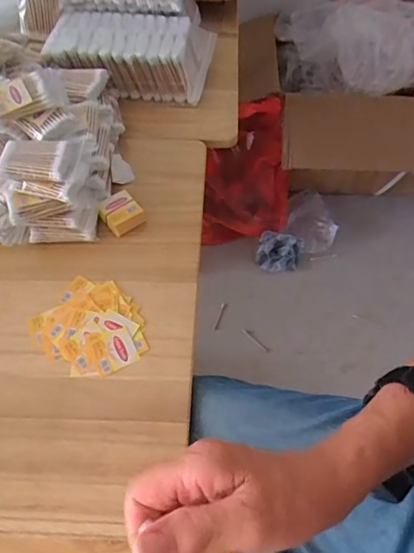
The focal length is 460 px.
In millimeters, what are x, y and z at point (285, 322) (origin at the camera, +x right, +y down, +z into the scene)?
(184, 108, 1059)

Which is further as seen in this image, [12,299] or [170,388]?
[12,299]

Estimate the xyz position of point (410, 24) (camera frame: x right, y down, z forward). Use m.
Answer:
(0.403, -0.498, 0.890)

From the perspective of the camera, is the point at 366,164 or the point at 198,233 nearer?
the point at 198,233

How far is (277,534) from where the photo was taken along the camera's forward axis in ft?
0.76

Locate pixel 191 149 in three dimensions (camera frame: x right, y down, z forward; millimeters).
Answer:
(-21, -174, 626)

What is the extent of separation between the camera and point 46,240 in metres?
0.53

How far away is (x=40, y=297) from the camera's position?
0.50 m

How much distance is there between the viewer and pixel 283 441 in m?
0.41

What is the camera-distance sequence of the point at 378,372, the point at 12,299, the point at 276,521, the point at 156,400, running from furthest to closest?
1. the point at 378,372
2. the point at 12,299
3. the point at 156,400
4. the point at 276,521

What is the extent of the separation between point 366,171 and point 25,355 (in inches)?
33.60

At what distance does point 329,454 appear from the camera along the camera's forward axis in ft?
0.89

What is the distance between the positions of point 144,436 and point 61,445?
0.246ft

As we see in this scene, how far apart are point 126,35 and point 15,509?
1.964ft

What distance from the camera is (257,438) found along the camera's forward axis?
16.20 inches

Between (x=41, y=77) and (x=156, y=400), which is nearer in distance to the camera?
(x=156, y=400)

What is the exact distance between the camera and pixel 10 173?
496mm

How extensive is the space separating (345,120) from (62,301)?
779 millimetres

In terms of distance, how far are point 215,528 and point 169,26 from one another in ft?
2.11

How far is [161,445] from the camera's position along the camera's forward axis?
0.41 metres

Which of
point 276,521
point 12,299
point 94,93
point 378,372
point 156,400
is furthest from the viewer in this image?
point 378,372

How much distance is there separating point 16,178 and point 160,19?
352 millimetres

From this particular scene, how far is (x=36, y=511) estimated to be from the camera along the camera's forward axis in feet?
1.27
